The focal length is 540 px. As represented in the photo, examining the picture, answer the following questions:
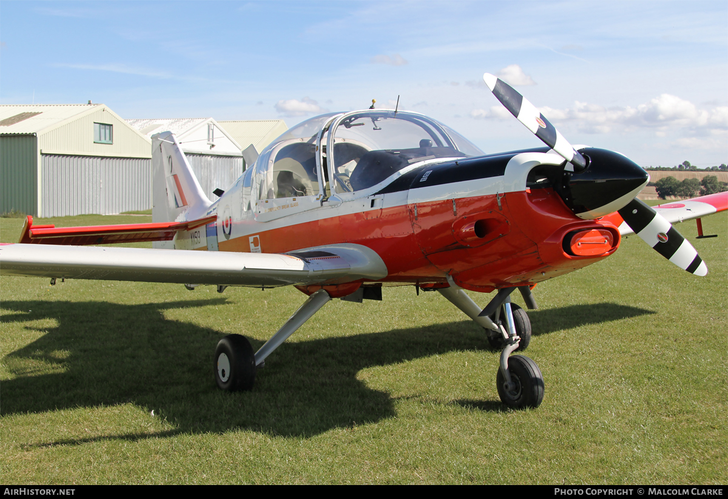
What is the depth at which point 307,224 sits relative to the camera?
5422 mm

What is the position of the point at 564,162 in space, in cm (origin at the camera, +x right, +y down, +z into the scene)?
(139, -60, 377)

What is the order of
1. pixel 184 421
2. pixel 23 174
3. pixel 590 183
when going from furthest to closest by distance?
pixel 23 174
pixel 184 421
pixel 590 183

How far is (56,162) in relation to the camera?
96.0 ft

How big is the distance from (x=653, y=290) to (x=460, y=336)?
15.5 feet

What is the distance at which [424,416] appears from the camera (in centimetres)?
452

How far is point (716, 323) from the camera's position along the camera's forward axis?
7383 millimetres

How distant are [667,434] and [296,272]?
3174 mm

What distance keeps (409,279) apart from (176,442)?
2380mm

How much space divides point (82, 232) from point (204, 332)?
2025 mm

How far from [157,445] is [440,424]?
2.16 m

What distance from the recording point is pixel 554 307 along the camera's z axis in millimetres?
8797

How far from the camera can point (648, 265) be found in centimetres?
1279

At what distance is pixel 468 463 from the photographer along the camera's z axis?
368cm

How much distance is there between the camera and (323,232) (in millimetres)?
5238

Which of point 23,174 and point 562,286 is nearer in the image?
point 562,286

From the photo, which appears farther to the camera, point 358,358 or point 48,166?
point 48,166

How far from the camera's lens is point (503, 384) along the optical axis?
4738mm

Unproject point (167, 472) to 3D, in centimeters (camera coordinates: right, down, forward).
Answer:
(-131, 148, 362)

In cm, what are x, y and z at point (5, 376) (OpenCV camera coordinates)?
(-362, 129, 551)

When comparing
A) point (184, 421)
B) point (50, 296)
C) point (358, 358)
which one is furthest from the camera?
point (50, 296)

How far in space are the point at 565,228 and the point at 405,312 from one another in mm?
5118

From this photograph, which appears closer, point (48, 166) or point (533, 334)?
point (533, 334)
